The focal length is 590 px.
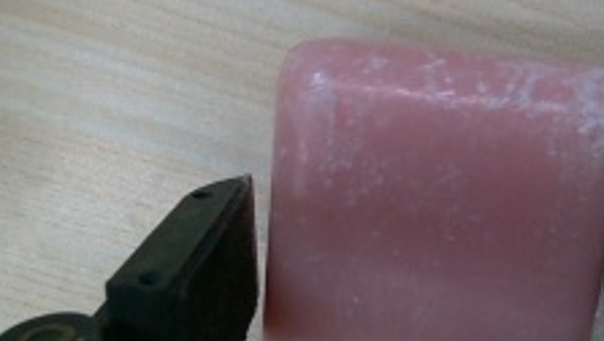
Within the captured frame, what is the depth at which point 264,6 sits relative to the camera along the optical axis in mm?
117

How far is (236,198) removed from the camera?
0.091 m

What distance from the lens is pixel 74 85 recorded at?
12.9 cm

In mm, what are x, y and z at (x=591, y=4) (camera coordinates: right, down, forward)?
(53, -31, 102)

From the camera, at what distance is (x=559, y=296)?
0.072 metres

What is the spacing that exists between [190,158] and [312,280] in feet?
0.181

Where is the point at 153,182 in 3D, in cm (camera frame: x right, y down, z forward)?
(-3.0, 0.3, 12.8)

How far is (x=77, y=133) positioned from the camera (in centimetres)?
13.0

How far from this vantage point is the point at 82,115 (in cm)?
12.9

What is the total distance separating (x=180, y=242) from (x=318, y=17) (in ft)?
0.185

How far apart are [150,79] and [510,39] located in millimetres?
72

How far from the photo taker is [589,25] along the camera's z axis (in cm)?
10.3

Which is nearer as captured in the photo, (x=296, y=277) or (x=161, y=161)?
(x=296, y=277)

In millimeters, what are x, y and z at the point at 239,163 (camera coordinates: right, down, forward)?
(-12, -1, 123)

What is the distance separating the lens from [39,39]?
129 millimetres

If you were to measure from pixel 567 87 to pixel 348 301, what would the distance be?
0.039 metres

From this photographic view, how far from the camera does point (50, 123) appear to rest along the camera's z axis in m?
0.131

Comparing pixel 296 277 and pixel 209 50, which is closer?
pixel 296 277

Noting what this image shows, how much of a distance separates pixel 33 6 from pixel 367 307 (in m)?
0.095

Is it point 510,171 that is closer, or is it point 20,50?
point 510,171
